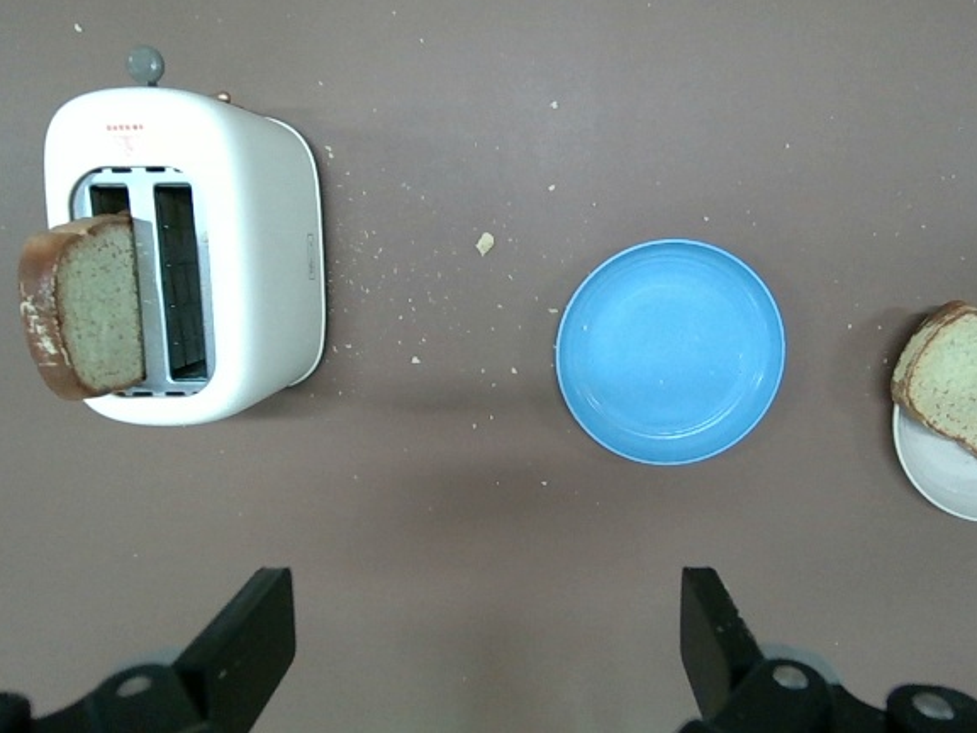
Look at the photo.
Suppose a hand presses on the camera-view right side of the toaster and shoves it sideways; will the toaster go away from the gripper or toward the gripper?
away from the gripper

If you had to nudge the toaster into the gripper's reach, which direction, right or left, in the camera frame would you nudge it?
right

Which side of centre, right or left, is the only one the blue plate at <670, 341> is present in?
right

